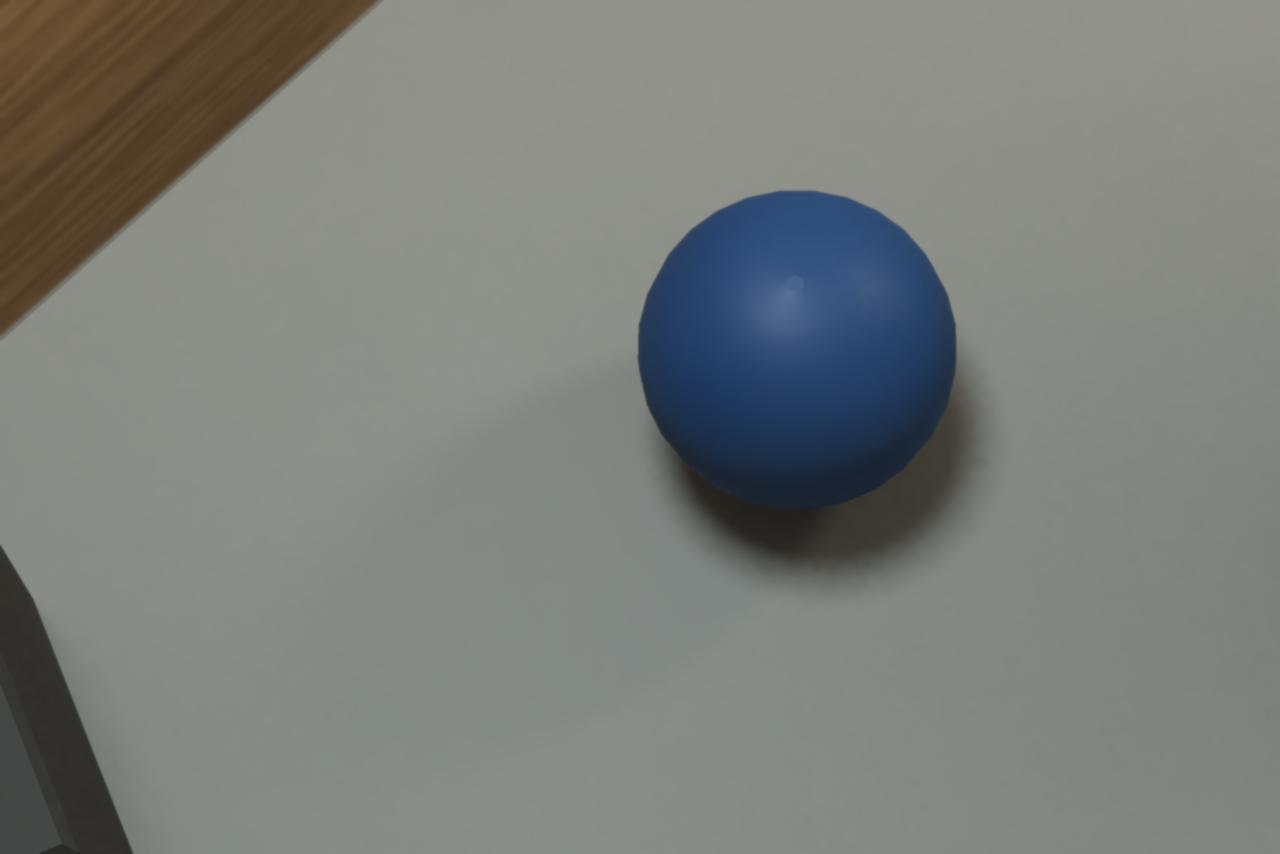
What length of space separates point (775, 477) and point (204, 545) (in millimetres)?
131

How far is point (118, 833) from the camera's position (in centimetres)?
75.4

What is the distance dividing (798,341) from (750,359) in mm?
10

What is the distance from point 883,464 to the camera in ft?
2.49

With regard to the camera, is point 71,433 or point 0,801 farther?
point 71,433

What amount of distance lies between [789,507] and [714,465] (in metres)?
0.02

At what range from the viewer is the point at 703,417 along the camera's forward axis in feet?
2.47

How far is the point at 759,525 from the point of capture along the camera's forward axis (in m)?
0.80

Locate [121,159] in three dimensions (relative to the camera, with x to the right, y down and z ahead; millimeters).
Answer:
(-190, -98, 1354)

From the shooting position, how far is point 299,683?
78.7 centimetres

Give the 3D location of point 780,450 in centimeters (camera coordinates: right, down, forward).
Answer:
(2.8, 0.5, 74.9)

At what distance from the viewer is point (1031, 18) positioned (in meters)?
0.84

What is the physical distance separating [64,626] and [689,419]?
0.15 m

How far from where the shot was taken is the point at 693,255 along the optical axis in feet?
2.48

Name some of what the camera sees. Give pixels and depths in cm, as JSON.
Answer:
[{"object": "ball", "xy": [797, 349], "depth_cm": 74.1}]

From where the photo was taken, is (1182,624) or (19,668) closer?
(19,668)

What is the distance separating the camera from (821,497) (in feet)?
2.50

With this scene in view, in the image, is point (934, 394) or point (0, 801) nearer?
point (0, 801)
